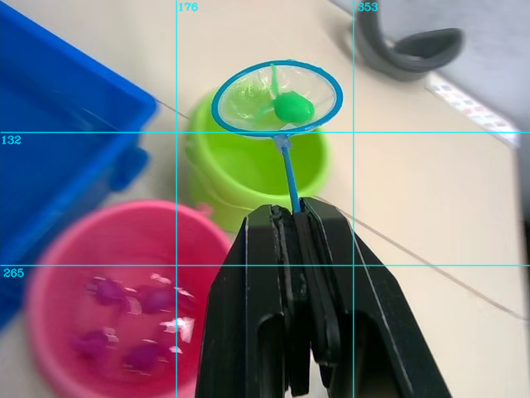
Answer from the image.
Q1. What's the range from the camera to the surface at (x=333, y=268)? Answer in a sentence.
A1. The surface at (x=333, y=268) sits about 61 mm away.

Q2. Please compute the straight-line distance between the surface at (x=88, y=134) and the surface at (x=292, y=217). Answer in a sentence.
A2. It's about 281 mm.

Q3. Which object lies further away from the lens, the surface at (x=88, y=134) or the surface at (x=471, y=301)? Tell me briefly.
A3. Looks like the surface at (x=471, y=301).

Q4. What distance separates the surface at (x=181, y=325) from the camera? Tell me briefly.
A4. About 245 mm from the camera.

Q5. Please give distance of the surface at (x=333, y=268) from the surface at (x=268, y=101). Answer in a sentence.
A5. That's roughly 152 mm.

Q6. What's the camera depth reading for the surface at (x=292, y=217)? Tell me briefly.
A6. Close to 79 mm.

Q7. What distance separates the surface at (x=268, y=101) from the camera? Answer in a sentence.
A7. The camera is 195 mm from the surface at (x=268, y=101).

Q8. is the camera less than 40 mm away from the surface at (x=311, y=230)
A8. No

